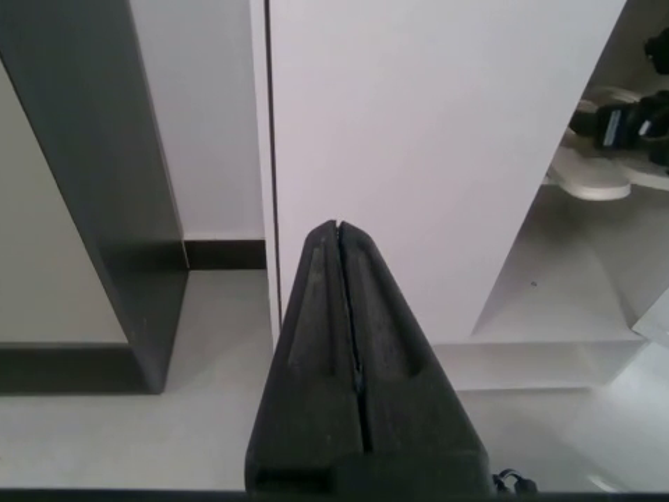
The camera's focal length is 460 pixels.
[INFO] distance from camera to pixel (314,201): 40.7 centimeters
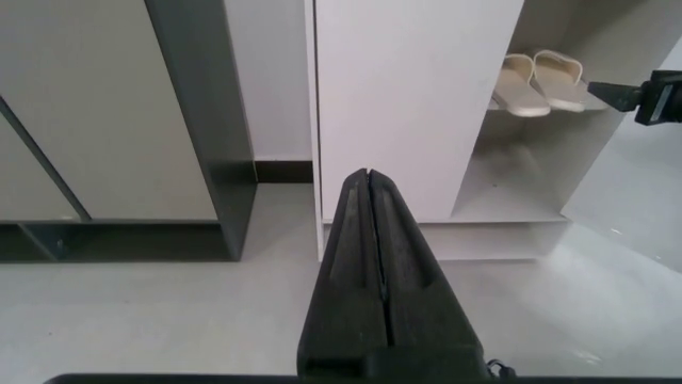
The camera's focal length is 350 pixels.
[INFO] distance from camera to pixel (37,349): 62.4 centimeters
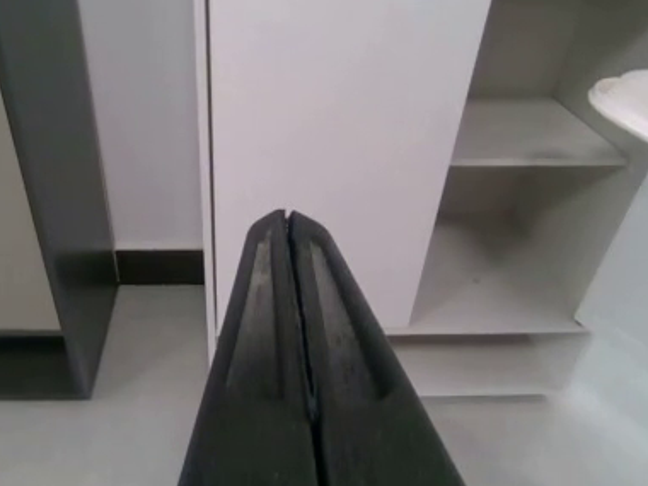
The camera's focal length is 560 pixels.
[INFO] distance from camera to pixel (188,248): 90.4 centimeters
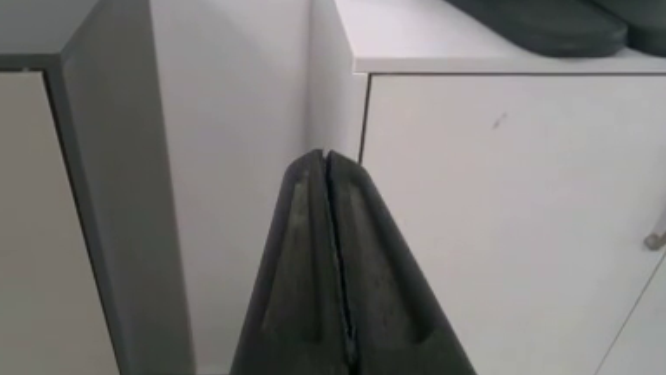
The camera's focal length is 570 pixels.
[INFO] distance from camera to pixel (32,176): 33.6 centimeters
